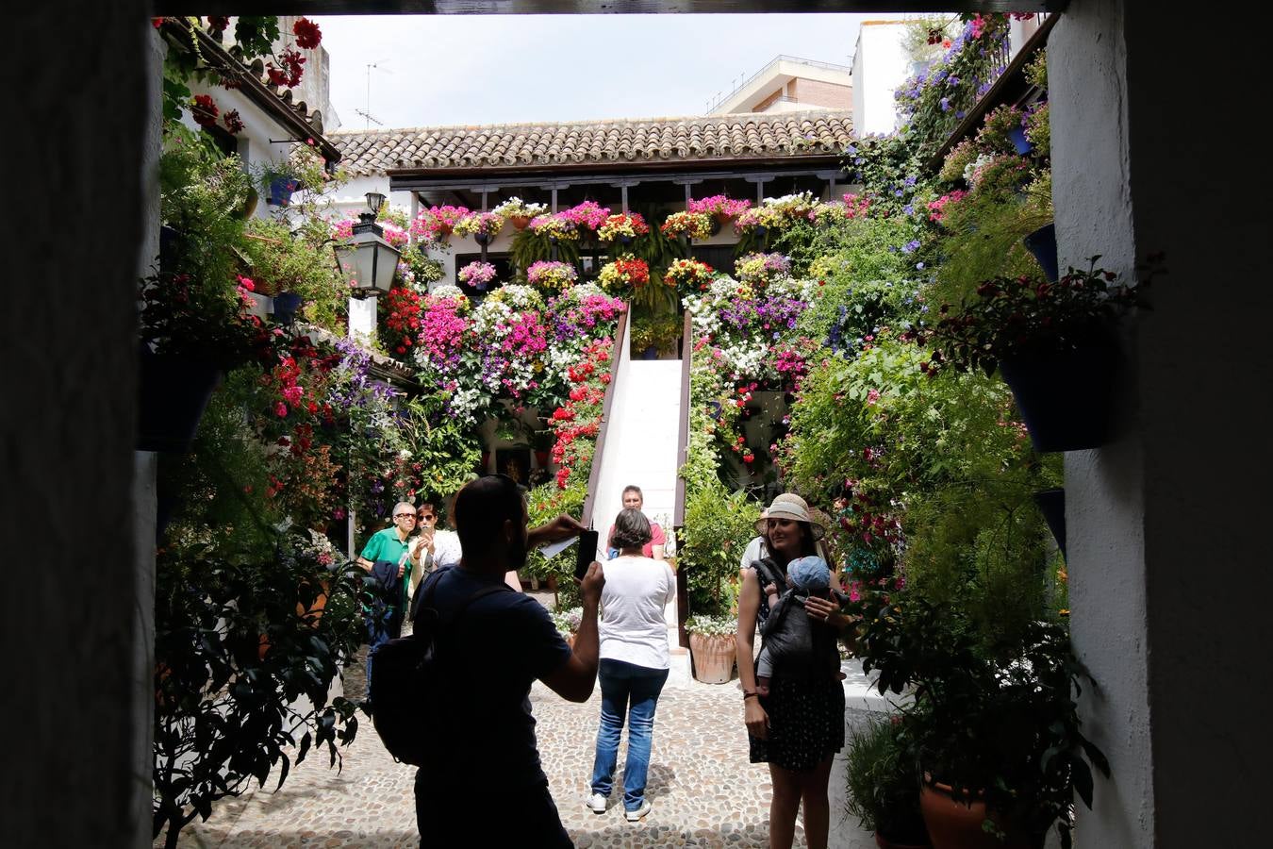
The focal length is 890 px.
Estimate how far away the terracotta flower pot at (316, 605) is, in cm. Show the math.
Opposite edges: (326, 584), (304, 619)
True size ≈ 15.9 cm
Size in the image = √((326 − 304)² + (619 − 584)²) = 41 px
Distance = focal length × true size ÷ size in the image = 890 × 15.9 ÷ 41 = 345.1 cm
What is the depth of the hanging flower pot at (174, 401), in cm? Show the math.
Opposite edges: (178, 354), (178, 453)
True size ≈ 28.5 cm
Size in the image = 453 − 354 = 99 px
Distance = focal length × true size ÷ size in the image = 890 × 28.5 ÷ 99 = 256.2 cm
